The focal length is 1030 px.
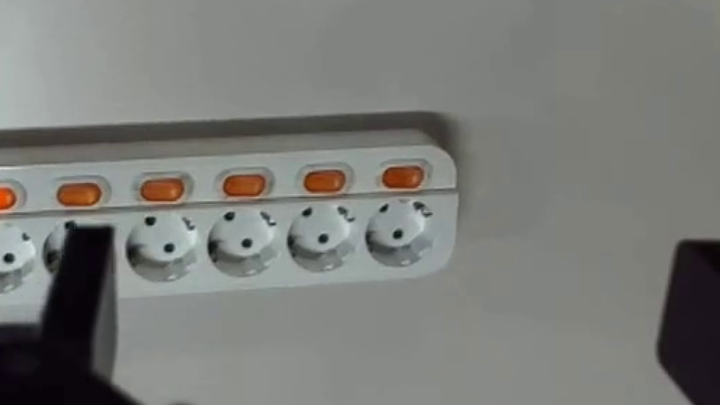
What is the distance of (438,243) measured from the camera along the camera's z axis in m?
0.558

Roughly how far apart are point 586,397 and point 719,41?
23.5 cm

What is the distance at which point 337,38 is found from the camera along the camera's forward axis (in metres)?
0.544

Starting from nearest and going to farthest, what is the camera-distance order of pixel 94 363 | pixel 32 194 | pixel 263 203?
pixel 94 363 < pixel 32 194 < pixel 263 203

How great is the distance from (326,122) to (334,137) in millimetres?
18

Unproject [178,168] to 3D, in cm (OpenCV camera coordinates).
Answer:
(-9.1, -1.7, 50.7)

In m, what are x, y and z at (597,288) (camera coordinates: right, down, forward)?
(0.141, 0.051, 0.655)

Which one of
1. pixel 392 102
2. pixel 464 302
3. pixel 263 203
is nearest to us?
pixel 263 203

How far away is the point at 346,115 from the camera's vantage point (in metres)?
0.562

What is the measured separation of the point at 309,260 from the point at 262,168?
64 millimetres

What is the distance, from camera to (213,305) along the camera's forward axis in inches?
22.95

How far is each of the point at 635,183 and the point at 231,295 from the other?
24.6 cm

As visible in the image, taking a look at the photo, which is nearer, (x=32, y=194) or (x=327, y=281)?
(x=32, y=194)

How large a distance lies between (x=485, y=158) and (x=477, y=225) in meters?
0.041

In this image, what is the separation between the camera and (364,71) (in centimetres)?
55.5

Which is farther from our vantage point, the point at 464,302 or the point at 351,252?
the point at 464,302

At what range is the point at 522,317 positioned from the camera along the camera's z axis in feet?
2.124

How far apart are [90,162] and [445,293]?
23.6 cm

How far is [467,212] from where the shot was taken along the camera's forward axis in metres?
0.608

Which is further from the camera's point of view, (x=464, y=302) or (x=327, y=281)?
(x=464, y=302)

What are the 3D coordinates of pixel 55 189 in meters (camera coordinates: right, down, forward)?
(-0.151, -0.006, 0.493)

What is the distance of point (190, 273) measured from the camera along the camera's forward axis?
0.532m

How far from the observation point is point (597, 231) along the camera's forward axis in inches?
25.14
